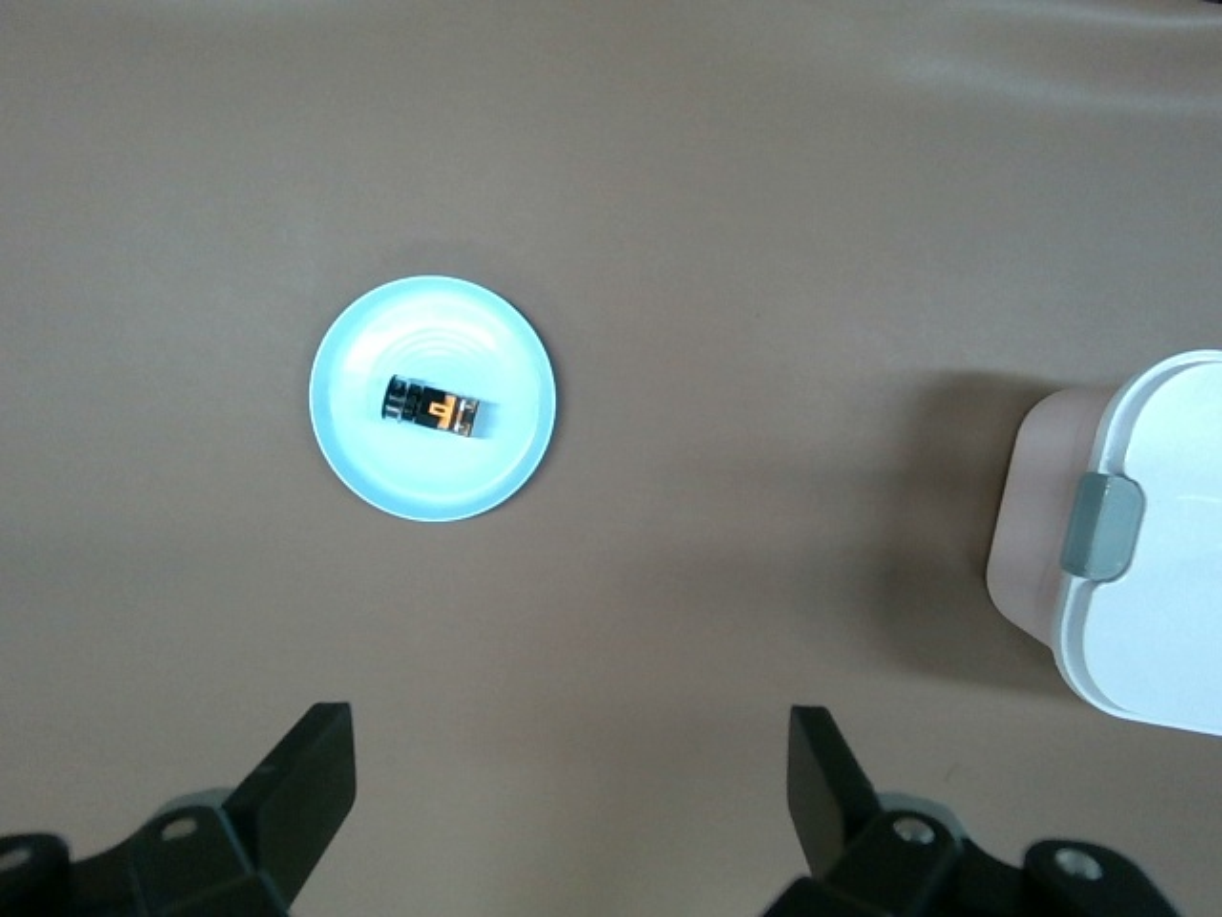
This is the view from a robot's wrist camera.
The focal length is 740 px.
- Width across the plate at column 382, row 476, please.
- 0.187 meters.
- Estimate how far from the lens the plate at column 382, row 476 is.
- 0.577 meters.
